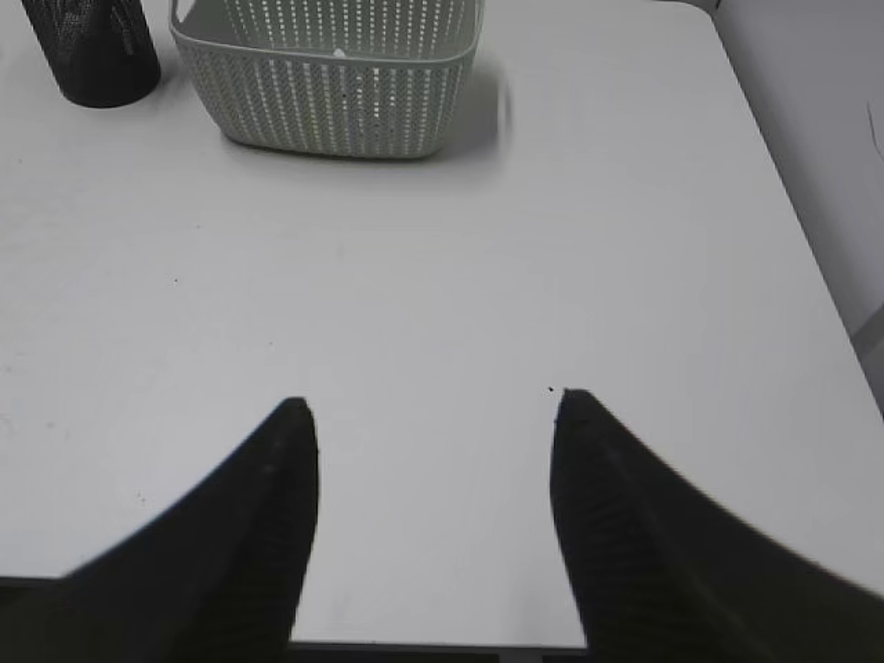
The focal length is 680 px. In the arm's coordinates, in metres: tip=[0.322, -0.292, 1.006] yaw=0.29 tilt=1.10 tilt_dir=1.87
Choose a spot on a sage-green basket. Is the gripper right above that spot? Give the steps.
Sage-green basket: at (339, 104)
Going straight down, the gripper lands: below the image
Offset right in the image ≈ -0.059 m
Offset up in the image ≈ 0.322 m
Image right, in the arm's axes = (cos(yaw), sin(yaw)) = (cos(0.29), sin(0.29)) = (0.958, 0.286)
Image up, in the arm's axes = (-sin(yaw), cos(yaw)) = (-0.286, 0.958)
Move = offset right × image right + offset up × image up = -0.059 × (0.958, 0.286) + 0.322 × (-0.286, 0.958) = (-0.149, 0.292) m
New position = tip + move = (0.322, -0.292) + (-0.149, 0.292) = (0.173, 0.000) m
Distance to move = √((-0.149)² + 0.292²) = 0.328 m
Lined up (within 0.02 m)? 0.328 ≥ 0.02, so no
